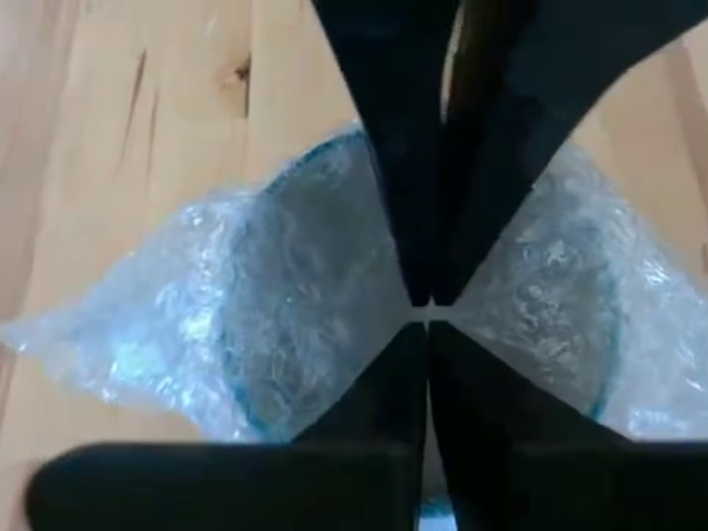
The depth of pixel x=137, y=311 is 20.4 centimeters.
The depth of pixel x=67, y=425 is 19.4 centimeters.
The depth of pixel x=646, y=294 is 20.1 centimeters.
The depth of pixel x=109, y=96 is 24.2 centimeters.
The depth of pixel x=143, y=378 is 19.7 centimeters.
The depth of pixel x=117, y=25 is 25.6 centimeters.
